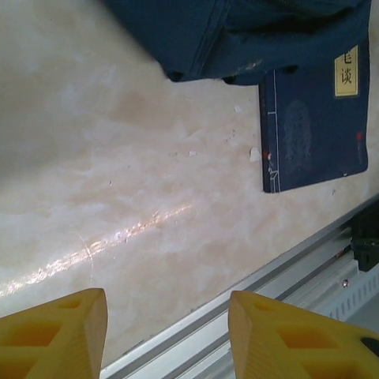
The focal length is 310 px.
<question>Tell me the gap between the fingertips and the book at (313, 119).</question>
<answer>24.7 centimeters</answer>
